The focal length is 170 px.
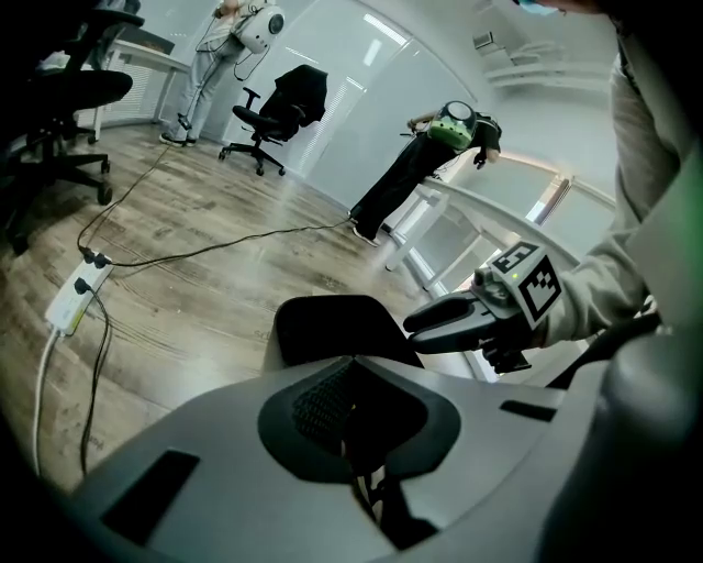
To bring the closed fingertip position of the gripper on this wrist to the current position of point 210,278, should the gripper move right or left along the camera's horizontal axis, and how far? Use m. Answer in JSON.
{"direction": "left", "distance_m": 0.411}

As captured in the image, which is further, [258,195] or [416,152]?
[416,152]

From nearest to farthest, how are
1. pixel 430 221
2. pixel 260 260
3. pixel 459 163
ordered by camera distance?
1. pixel 260 260
2. pixel 430 221
3. pixel 459 163

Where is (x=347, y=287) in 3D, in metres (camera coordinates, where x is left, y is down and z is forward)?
(0.025, 0.043, 0.771)

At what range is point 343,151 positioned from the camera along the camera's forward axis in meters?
1.620

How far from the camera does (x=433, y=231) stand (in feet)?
5.685

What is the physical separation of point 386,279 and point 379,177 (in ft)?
4.886

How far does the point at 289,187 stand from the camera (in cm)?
135.1

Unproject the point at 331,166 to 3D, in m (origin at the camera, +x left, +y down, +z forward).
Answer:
(0.257, -1.310, 1.718)

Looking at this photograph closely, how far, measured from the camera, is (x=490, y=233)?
0.997 meters

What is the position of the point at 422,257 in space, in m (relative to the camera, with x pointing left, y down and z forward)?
(-0.801, -0.237, 1.825)

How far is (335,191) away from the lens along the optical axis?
1934mm

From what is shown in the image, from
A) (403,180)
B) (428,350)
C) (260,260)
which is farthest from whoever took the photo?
(403,180)

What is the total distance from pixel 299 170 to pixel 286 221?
1277 mm

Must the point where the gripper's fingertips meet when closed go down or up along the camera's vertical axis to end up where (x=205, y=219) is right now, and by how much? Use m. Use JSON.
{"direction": "up", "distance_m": 0.288}

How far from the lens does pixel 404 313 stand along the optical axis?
92.2 centimetres

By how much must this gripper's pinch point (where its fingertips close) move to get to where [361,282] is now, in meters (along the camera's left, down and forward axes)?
(-0.040, -0.033, 0.777)

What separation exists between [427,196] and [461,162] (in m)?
0.923

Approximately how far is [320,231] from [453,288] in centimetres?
125.2

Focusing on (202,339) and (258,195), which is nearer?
(202,339)

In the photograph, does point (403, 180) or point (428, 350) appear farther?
point (403, 180)

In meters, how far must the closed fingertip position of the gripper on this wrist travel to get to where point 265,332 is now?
0.378

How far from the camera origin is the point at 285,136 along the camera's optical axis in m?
1.166

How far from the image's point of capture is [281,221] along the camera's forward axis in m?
0.844

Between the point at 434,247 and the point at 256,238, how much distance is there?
1674 mm

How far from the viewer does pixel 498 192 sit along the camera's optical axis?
1255mm

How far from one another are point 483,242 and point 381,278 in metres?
0.983
